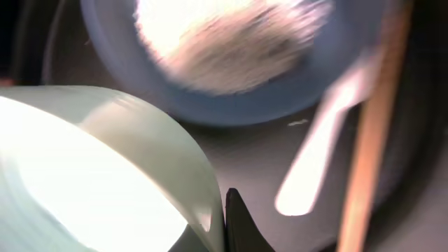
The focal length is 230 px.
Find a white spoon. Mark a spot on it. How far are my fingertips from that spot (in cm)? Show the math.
Where the fingertips would meet: pixel (221, 208), depth: about 9.5 cm
White spoon: pixel (347, 92), depth: about 17.9 cm
Forward = object depth - fingertip depth = 17.9 - 9.5 = 8.4 cm
Right of the fingertips: about 9.9 cm
Down from the fingertips: about -6.1 cm
Straight-line distance = sqrt(forward^2 + right^2 + down^2) = sqrt(8.4^2 + 9.9^2 + (-6.1)^2) = 14.3 cm
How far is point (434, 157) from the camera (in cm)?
16.7
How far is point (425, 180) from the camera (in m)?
0.169
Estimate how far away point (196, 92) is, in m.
0.197
